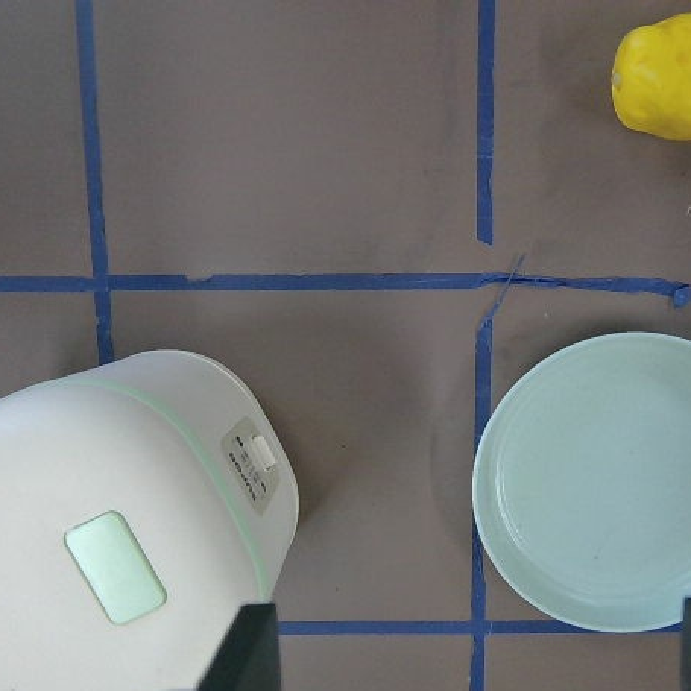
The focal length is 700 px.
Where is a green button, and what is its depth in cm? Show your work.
Location: (111, 561)
Edges: (89, 521), (142, 614)
Span in pixels = sqrt((142 - 89)^2 + (614 - 521)^2) = 107 px
True span: about 4.4 cm
Distance = focal length * true span / span in pixels = 700 * 4.4 / 107 = 28.8 cm
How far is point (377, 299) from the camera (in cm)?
45.1
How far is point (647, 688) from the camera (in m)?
0.496
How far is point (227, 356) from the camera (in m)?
0.456
